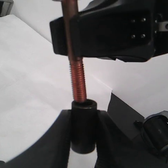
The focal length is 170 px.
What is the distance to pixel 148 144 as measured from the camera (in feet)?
1.418

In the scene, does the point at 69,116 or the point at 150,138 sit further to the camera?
the point at 150,138

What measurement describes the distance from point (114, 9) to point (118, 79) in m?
0.640

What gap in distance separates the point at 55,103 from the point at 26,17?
0.471 meters

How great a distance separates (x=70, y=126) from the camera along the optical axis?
0.105 meters

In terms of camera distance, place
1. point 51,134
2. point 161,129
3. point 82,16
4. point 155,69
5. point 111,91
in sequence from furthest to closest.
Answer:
point 111,91 > point 155,69 > point 161,129 > point 82,16 > point 51,134

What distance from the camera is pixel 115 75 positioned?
731mm

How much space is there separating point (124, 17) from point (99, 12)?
1.7 centimetres

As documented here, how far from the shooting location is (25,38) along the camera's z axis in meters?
0.677

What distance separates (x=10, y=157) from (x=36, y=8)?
0.614 meters

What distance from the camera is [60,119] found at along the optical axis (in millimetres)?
99

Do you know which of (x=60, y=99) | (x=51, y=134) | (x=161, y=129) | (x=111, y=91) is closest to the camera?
(x=51, y=134)

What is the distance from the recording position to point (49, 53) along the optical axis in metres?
0.699

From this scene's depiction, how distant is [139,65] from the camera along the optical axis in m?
0.681

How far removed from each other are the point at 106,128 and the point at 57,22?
0.221 ft

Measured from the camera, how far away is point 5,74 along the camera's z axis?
474 millimetres

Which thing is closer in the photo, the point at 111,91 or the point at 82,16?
the point at 82,16

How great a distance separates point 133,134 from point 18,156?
1.993 ft

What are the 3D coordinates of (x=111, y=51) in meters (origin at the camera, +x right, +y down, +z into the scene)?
(0.019, -0.023, 0.119)

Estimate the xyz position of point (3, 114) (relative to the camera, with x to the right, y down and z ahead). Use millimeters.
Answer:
(-175, 66, 383)

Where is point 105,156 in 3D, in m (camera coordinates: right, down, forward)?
(0.010, 0.034, 0.084)

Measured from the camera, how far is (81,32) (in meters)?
0.105

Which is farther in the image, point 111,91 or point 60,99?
point 111,91
